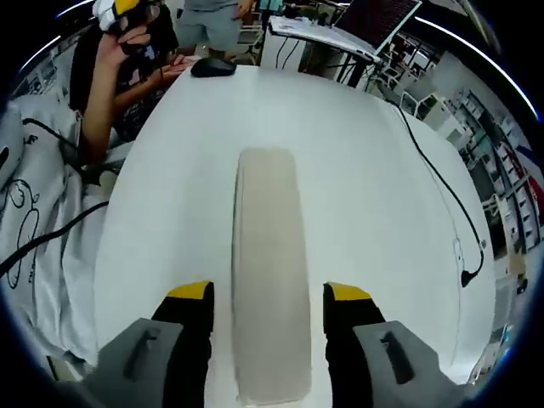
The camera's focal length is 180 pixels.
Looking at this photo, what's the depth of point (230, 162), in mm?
~199 millimetres
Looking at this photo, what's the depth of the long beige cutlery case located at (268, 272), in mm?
~147 millimetres
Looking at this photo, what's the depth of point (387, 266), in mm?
~171 millimetres
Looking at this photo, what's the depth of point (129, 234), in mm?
~141 millimetres
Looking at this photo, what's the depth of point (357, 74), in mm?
~441 millimetres
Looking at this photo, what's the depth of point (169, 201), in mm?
~166 millimetres
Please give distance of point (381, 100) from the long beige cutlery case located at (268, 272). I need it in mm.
~558 millimetres
